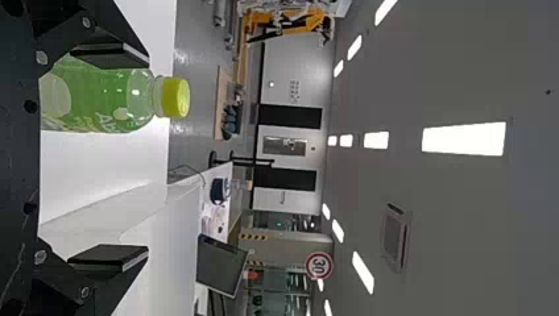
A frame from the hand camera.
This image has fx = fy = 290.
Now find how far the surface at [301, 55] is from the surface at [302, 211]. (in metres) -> The actual distance between the surface at [302, 211] and the surface at [301, 55] is close to 4.347 metres.
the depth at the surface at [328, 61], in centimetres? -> From the viewpoint of this photo, the surface at [328, 61] is 826.2 centimetres away.
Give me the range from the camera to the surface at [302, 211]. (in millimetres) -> Measured from the camera, the surface at [302, 211] is 8103 millimetres away.
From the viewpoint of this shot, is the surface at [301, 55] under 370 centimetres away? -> no
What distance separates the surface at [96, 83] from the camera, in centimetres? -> In this image, the depth of the surface at [96, 83] is roughly 18.7 centimetres.
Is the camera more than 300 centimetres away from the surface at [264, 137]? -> yes
